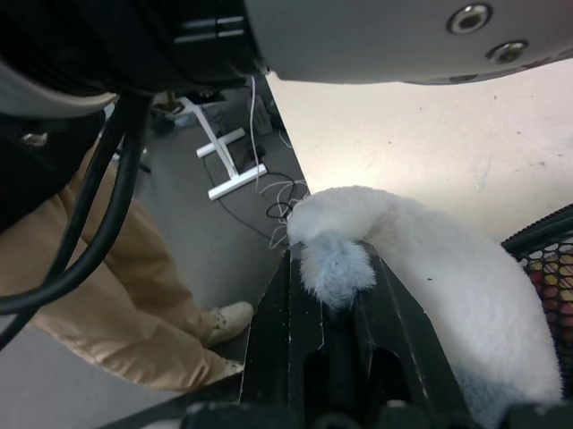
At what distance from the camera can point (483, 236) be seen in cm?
9.8

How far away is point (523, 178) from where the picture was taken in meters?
0.174

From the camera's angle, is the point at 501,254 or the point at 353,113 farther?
the point at 353,113

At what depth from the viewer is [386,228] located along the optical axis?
0.323 ft

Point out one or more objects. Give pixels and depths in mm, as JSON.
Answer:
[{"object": "fluffy grey tag", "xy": [336, 270], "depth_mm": 74}]

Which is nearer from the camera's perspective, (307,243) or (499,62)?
(499,62)

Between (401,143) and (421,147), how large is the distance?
1.3cm

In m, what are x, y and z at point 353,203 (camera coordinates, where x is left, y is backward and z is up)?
(-0.019, -0.097, 0.003)

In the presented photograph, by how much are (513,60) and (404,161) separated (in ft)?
0.505

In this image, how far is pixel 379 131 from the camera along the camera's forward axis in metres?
0.236

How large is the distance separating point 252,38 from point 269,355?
0.056 metres

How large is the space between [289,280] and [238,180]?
155.0 centimetres

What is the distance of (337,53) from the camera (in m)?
0.061

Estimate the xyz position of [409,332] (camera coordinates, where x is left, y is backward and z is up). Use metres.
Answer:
(-0.023, -0.065, -0.022)

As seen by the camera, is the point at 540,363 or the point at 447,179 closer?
the point at 540,363

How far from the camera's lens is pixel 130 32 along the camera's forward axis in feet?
0.227

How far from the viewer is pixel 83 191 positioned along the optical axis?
5.03 inches

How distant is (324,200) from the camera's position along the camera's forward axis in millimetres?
98
